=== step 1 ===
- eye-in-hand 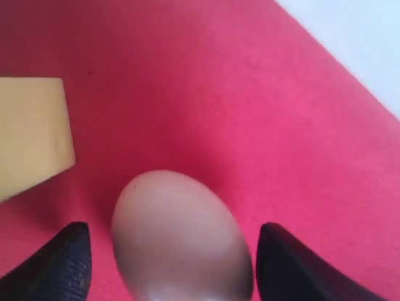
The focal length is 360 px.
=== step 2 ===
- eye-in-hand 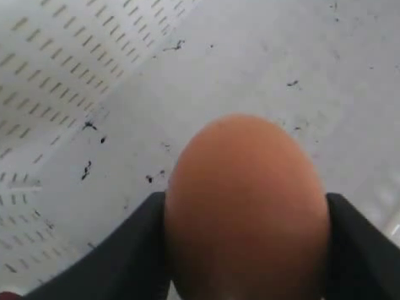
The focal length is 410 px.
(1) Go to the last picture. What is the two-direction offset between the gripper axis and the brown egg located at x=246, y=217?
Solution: Left 0.1 cm, up 1.8 cm
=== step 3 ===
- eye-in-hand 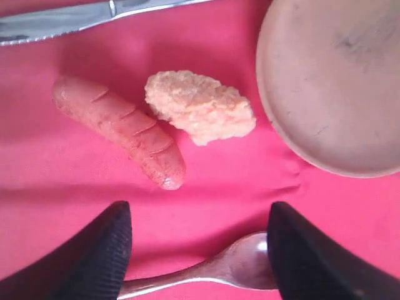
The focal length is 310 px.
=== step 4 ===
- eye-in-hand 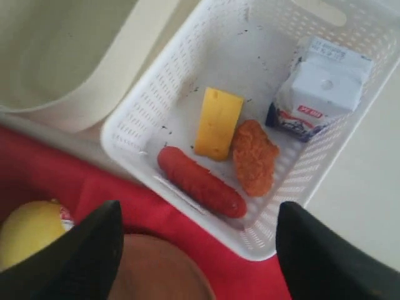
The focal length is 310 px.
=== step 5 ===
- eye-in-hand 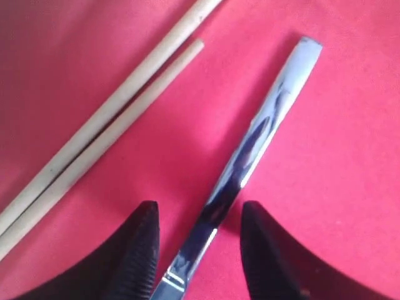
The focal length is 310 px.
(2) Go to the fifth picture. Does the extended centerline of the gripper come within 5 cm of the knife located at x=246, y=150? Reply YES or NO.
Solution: YES
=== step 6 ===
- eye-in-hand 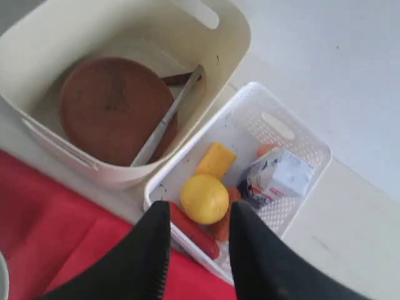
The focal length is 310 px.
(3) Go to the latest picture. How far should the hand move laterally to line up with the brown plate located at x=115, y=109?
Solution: Left 10.4 cm
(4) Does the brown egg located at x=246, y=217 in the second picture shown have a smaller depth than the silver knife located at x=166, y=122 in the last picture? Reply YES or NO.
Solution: YES
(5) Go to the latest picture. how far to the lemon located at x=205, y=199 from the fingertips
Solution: 23.4 cm
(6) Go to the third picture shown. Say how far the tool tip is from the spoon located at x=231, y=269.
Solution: 10.8 cm
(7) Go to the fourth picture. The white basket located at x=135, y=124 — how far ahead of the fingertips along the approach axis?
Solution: 14.5 cm
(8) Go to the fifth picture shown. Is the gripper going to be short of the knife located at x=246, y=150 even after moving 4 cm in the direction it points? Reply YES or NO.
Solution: NO
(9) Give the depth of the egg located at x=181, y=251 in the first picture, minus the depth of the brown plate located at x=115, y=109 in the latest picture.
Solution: -29.3 cm
